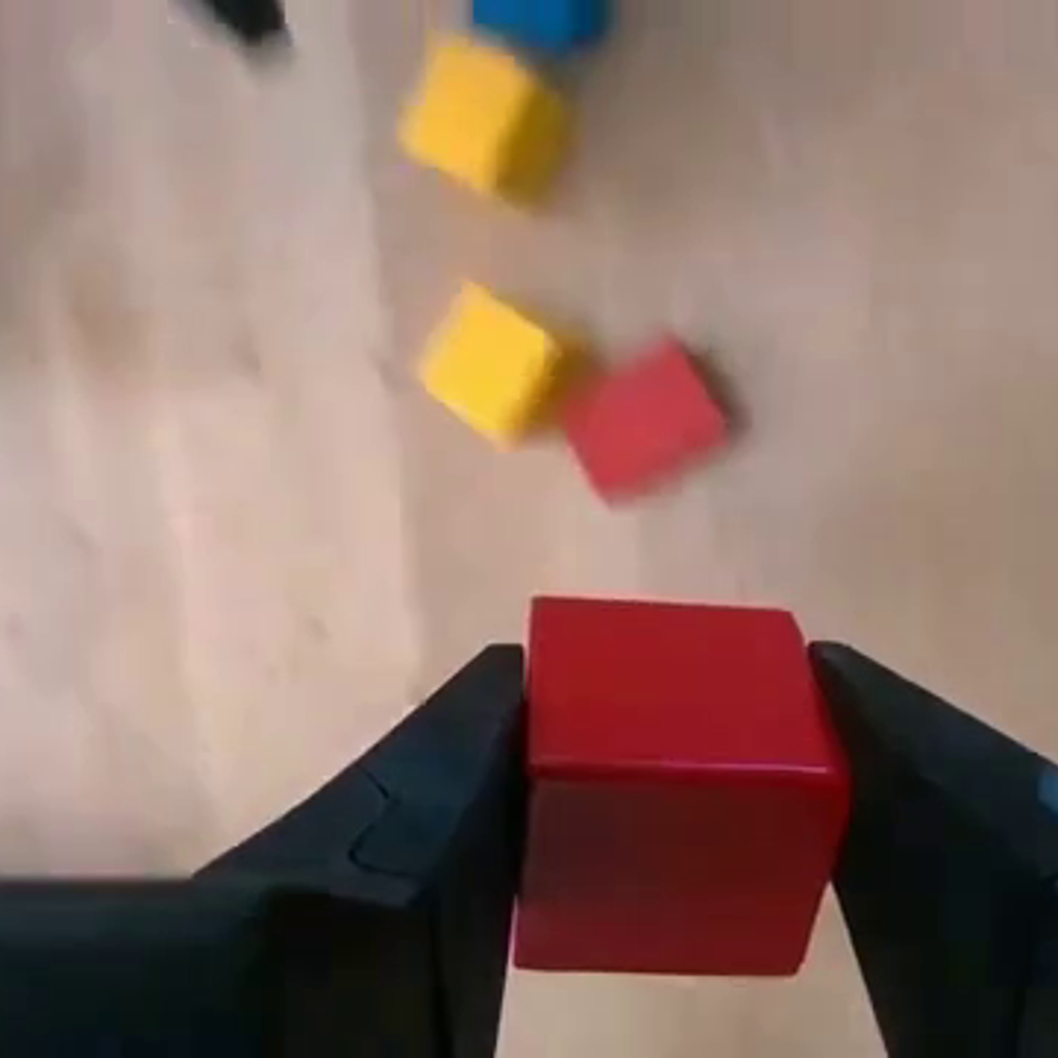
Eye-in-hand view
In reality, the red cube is 1.2 inches wide.
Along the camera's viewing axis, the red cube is 3.3 inches out.
